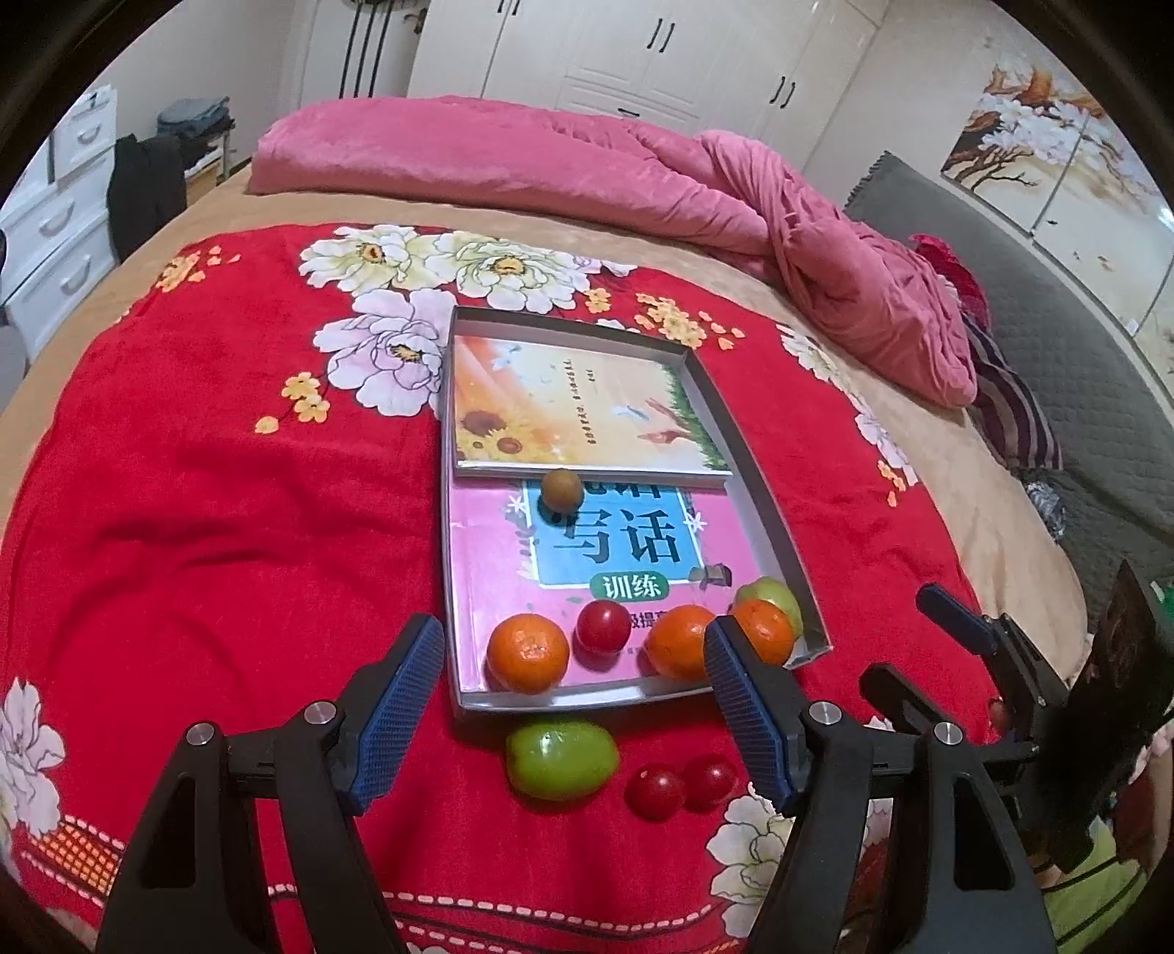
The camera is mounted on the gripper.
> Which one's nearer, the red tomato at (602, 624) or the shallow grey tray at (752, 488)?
Looks like the red tomato.
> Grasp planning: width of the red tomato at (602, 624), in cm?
Just about 2.8 centimeters.
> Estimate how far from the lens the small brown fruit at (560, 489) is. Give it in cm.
Somewhere near 26.5 centimeters.
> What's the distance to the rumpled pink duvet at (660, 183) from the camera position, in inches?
24.7 inches.
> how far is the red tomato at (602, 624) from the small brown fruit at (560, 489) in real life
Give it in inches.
~3.4 inches
